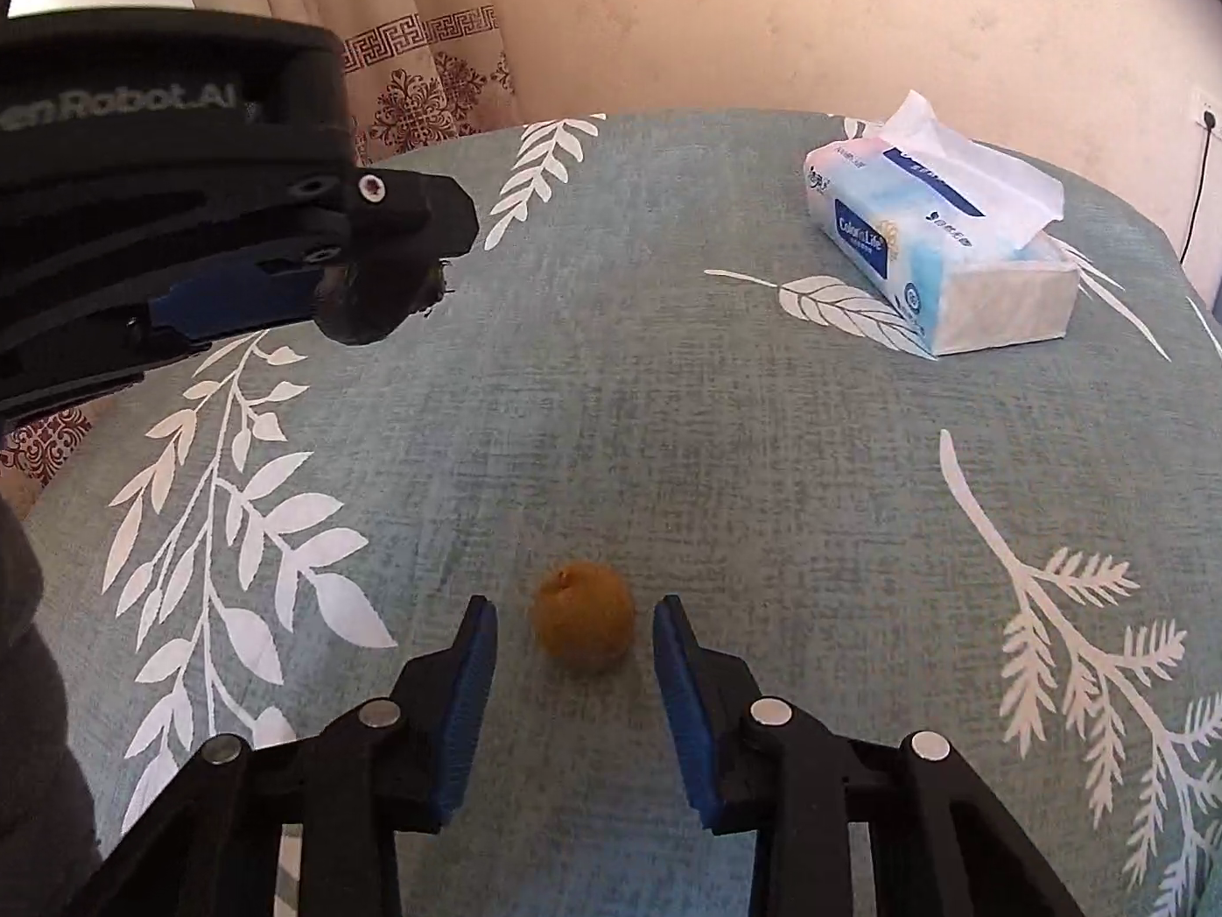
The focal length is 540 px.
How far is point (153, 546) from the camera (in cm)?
19.8
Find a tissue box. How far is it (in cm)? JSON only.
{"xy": [933, 214], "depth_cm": 16.1}
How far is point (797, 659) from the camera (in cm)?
12.7
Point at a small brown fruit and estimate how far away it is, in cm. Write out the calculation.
Position in the image: (583, 609)
Edge pixels: (582, 561), (582, 671)
Span in the image = 671 - 561 = 110 px
True span ≈ 2.8 cm
Distance from the camera = focal length * true span / span in the image = 540 * 2.8 / 110 = 13.7 cm
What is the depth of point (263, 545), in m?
0.188
